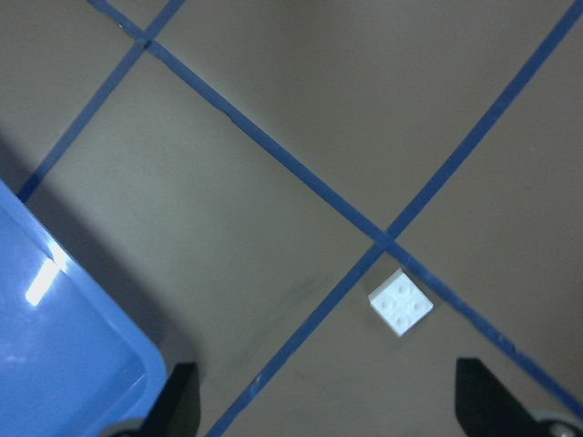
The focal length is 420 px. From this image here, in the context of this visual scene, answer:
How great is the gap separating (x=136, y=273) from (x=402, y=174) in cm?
22.1

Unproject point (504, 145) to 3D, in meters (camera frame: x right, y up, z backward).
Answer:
(0.153, 0.053, -0.308)

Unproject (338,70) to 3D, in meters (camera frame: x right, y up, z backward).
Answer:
(0.034, 0.111, -0.318)

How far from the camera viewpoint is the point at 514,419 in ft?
0.36

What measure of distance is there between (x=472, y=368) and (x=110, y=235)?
0.29m

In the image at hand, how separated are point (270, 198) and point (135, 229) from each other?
11.1cm

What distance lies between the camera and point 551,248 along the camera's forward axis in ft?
1.00

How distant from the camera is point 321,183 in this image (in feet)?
1.06

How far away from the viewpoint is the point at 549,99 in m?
0.30

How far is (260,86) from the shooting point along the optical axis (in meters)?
0.32

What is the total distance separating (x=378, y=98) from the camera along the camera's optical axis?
31.6 centimetres

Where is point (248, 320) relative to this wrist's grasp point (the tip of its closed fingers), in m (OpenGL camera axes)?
(-0.047, -0.021, -0.170)

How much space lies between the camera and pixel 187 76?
329 millimetres

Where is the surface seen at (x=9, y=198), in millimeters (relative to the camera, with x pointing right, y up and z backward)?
(-209, 15, -311)

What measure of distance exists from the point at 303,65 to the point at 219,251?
0.16 meters

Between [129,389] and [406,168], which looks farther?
[129,389]

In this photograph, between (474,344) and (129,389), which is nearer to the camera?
(474,344)

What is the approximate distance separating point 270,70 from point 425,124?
0.406 ft

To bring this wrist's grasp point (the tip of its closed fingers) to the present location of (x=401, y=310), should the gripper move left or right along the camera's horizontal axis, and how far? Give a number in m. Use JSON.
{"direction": "right", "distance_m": 0.064}

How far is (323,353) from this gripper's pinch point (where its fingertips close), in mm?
172

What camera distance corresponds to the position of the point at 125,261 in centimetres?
33.8

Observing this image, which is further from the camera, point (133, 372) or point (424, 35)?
point (133, 372)

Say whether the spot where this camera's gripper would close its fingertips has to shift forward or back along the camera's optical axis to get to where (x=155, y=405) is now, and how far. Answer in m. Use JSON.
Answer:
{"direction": "back", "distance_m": 0.042}

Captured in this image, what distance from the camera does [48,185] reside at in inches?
13.48

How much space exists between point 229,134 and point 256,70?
2.08 inches
